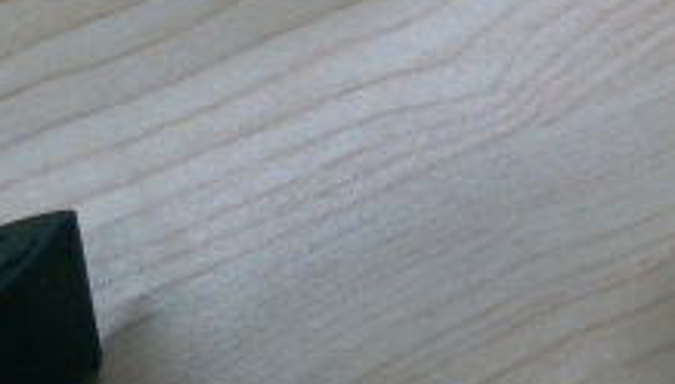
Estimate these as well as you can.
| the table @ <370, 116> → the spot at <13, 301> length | 62 mm |
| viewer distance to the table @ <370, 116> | 111 mm |
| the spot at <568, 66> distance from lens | 115 mm |
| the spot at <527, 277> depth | 98 mm |
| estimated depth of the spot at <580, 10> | 120 mm |
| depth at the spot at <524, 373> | 92 mm |
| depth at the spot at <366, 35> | 119 mm |
